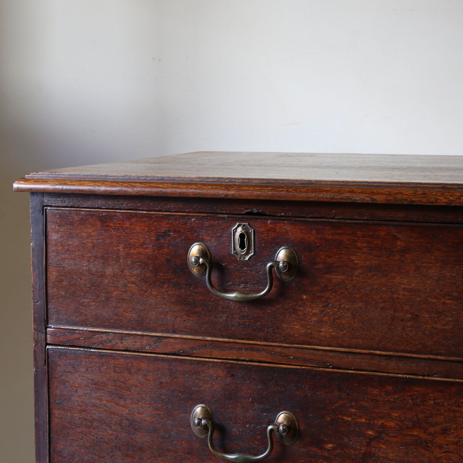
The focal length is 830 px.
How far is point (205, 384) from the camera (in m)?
0.899
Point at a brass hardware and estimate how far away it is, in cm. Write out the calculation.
Location: (278, 264)
Edge pixels: (189, 268), (295, 272)
Apparent span = √((295 − 189)² + (272 − 268)²) = 106 px
Physical span ≈ 11.0 cm
Distance from the camera = focal length × physical span ÷ apparent span = 830 × 11.0 ÷ 106 = 86.1 cm
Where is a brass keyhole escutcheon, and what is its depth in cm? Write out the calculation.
Location: (243, 241)
Edge pixels: (242, 223), (243, 260)
Apparent span = √((243 − 242)² + (260 − 223)²) = 37 px
Physical span ≈ 3.8 cm
Distance from the camera = focal length × physical span ÷ apparent span = 830 × 3.8 ÷ 37 = 85.2 cm
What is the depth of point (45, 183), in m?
0.899
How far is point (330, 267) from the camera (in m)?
0.859
